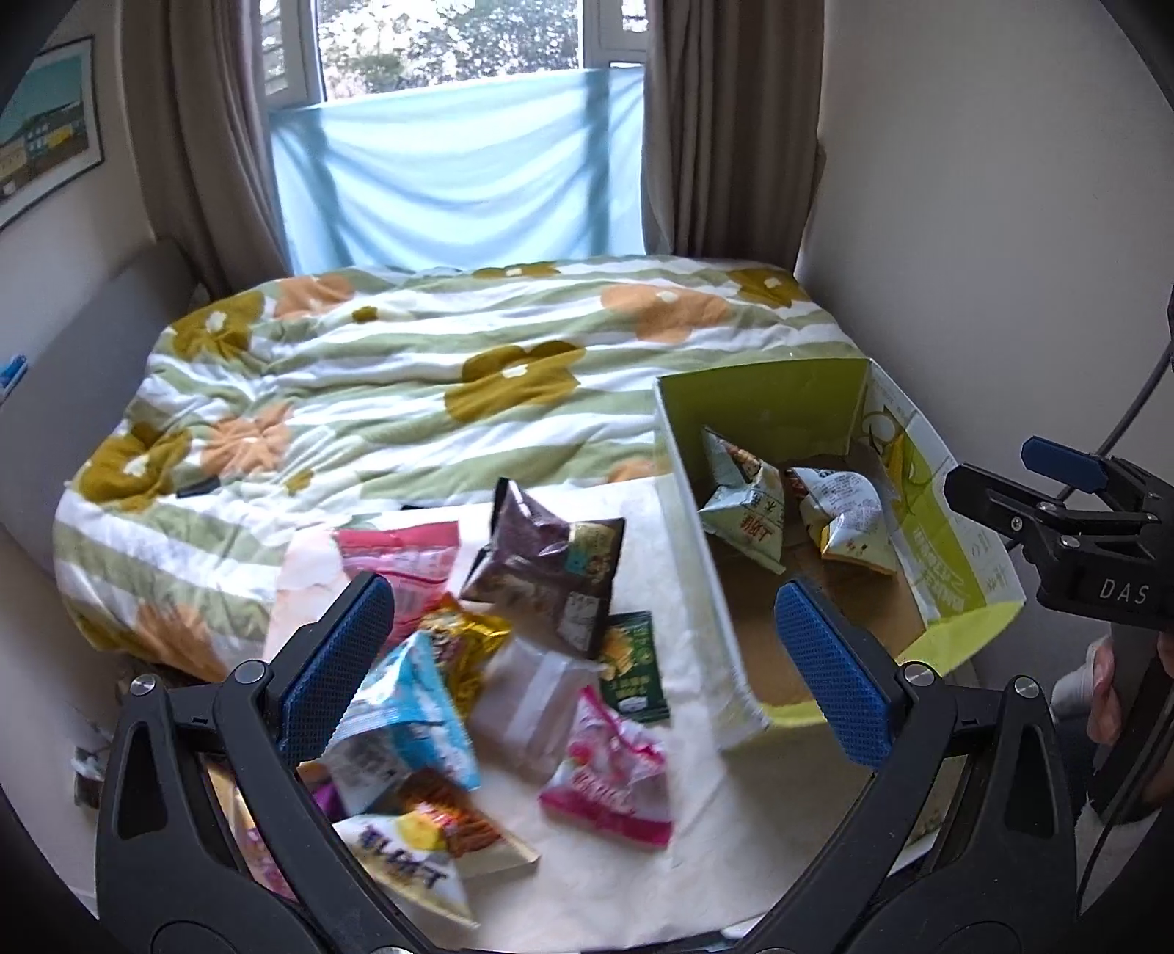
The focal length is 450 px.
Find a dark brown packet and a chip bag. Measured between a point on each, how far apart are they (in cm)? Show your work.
Dark brown packet: at (540, 561), depth ~ 33.6 cm
Chip bag: at (743, 511), depth ~ 35.3 cm
Offset across the image ~ 16.7 cm
Depth offset = 35.3 - 33.6 = 1.7 cm
Distance = sqrt(offset across the image**2 + depth offset**2) = sqrt(16.7**2 + 1.7**2) = 16.8 cm
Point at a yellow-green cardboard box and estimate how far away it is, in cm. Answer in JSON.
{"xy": [780, 409], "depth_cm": 44.1}
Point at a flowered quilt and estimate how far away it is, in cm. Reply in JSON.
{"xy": [332, 398], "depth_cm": 87.1}
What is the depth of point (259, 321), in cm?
95.6
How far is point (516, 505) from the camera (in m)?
0.375
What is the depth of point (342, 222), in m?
1.262
